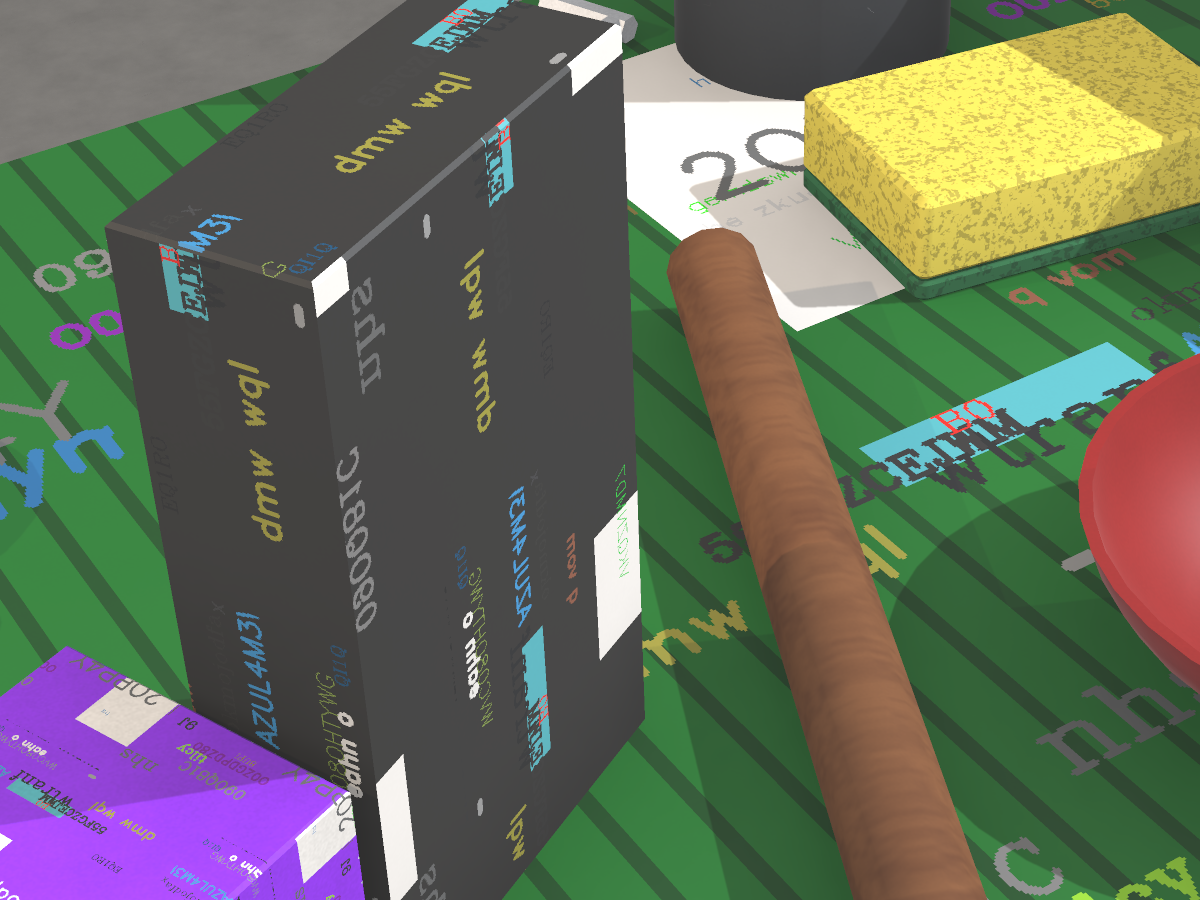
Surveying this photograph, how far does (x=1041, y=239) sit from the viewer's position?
669 mm

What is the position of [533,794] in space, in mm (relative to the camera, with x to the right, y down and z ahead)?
(-13, 70, 495)

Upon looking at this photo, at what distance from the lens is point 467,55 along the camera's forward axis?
42.8 cm

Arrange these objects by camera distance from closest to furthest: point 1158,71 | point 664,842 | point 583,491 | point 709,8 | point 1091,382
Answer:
point 583,491, point 664,842, point 1091,382, point 1158,71, point 709,8

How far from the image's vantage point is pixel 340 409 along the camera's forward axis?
1.272 feet

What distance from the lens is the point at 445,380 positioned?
1.362 feet

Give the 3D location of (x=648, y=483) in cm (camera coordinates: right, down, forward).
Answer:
(1.2, 0.8, 60.5)

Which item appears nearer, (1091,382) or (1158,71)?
(1091,382)

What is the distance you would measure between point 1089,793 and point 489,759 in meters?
0.132

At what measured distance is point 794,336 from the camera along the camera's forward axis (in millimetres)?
654

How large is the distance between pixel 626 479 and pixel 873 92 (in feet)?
0.786

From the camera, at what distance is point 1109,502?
54.6 cm

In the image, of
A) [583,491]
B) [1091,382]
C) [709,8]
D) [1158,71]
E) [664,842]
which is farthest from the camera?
[709,8]

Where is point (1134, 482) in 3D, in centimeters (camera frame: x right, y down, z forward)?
(12.2, 0.7, 55.9)

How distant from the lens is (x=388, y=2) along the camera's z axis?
2855 mm

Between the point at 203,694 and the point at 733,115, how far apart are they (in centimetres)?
35.6

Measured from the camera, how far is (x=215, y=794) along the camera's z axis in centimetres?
42.6

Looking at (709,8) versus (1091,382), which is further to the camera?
(709,8)

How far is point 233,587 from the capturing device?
0.423 m

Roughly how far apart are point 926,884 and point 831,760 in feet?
0.139

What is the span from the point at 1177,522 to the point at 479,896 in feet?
0.620

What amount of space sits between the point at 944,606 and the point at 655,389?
110mm

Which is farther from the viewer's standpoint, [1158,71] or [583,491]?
[1158,71]
